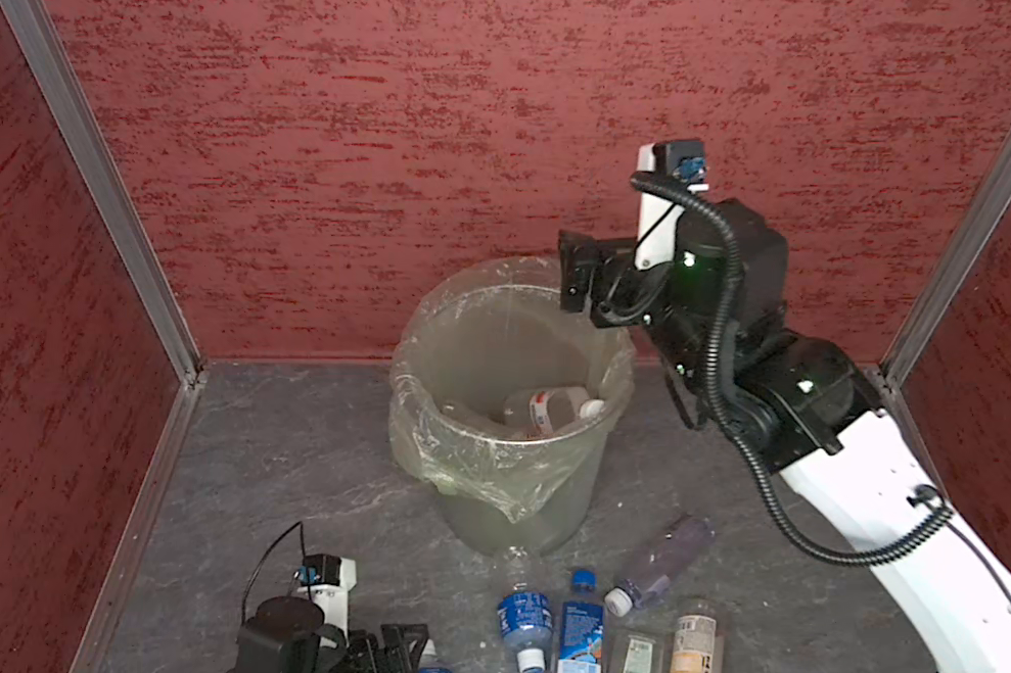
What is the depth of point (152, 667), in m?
0.916
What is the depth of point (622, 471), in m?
1.108
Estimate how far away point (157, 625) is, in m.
0.948
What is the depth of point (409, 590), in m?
0.983
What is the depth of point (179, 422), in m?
1.221
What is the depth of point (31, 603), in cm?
87.6
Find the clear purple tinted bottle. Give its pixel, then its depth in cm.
(690, 537), 101.5 cm
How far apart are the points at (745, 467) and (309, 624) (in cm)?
38.5
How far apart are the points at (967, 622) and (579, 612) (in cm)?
49.8
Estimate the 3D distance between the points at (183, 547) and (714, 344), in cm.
83.5
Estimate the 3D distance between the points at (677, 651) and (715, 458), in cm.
34.6
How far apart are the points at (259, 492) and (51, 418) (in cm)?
28.1
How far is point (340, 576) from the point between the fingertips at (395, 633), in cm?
11.6
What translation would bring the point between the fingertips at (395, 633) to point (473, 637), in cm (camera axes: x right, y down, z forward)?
8.1, 3.7, 12.0
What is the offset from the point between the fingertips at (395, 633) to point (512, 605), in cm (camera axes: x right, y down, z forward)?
13.0, -1.2, 8.4
